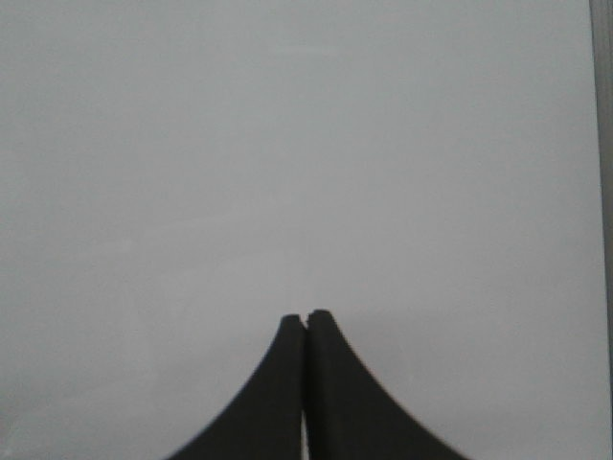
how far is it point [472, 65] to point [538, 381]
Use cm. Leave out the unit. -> 19.1
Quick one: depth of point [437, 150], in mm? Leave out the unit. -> 276
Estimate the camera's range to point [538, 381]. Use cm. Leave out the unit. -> 28.1
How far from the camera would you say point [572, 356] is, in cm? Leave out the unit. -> 28.2
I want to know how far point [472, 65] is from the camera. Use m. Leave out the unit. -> 0.278
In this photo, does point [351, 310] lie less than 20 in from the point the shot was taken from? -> Yes.
